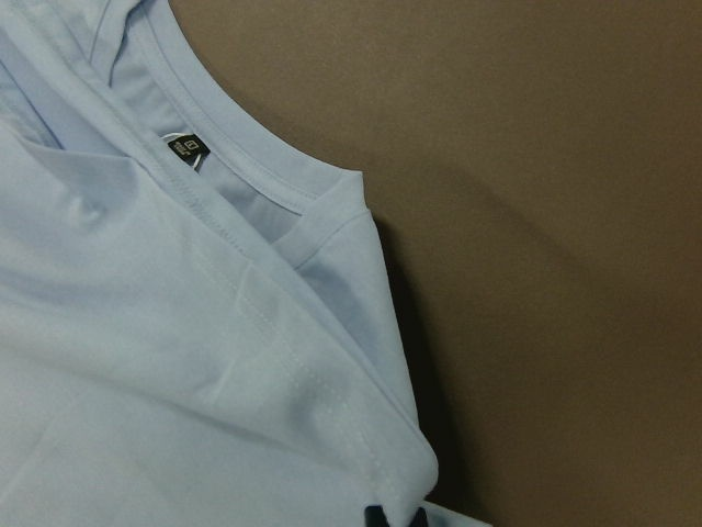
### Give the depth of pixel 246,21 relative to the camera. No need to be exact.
251 millimeters

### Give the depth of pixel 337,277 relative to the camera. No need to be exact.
223 millimeters

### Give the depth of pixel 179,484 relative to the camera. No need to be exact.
219 millimeters

